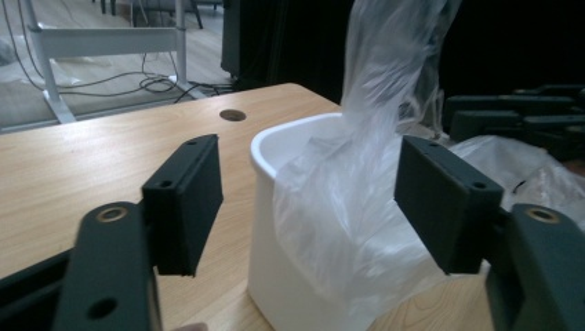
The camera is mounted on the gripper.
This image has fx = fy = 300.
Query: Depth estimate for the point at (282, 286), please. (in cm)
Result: 22.0 cm
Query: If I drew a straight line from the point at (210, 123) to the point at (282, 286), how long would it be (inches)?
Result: 14.3 in
